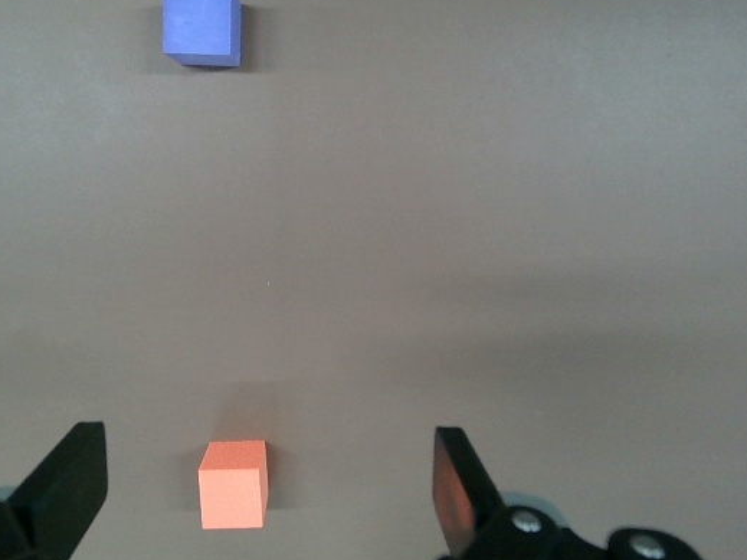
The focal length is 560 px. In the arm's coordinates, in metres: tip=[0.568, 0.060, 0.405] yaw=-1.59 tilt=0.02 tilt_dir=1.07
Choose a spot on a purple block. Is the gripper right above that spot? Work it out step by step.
Purple block: pixel (200, 23)
Where the gripper would land: (304, 250)
Error right in the image ≈ -0.084 m
Error up in the image ≈ 0.206 m
Image right, in the arm's axes = (cos(yaw), sin(yaw)) = (cos(-1.59), sin(-1.59)) = (-0.019, -1.000)
Image up, in the arm's axes = (-sin(yaw), cos(yaw)) = (1.000, -0.019)
Move = error right × image right + error up × image up = -0.084 × (-0.019, -1.000) + 0.206 × (1.000, -0.019) = (0.208, 0.080) m
Target = tip + move = (0.568, 0.060) + (0.208, 0.080) = (0.776, 0.140) m
Distance to move = √(0.208² + 0.080²) = 0.223 m
Lined up (within 0.02 m)? 0.223 ≥ 0.02, so no
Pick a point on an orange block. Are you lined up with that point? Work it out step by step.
Orange block: pixel (233, 482)
Where the gripper would land: (304, 250)
Error right in the image ≈ -0.073 m
Error up in the image ≈ -0.220 m
Image right, in the arm's axes = (cos(yaw), sin(yaw)) = (cos(-1.59), sin(-1.59)) = (-0.019, -1.000)
Image up, in the arm's axes = (-sin(yaw), cos(yaw)) = (1.000, -0.019)
Move = error right × image right + error up × image up = -0.073 × (-0.019, -1.000) + (-0.220) × (1.000, -0.019) = (-0.219, 0.077) m
Target = tip + move = (0.568, 0.060) + (-0.219, 0.077) = (0.349, 0.137) m
Distance to move = √((-0.219)² + 0.077²) = 0.232 m
Lined up (within 0.02 m)? 0.232 ≥ 0.02, so no
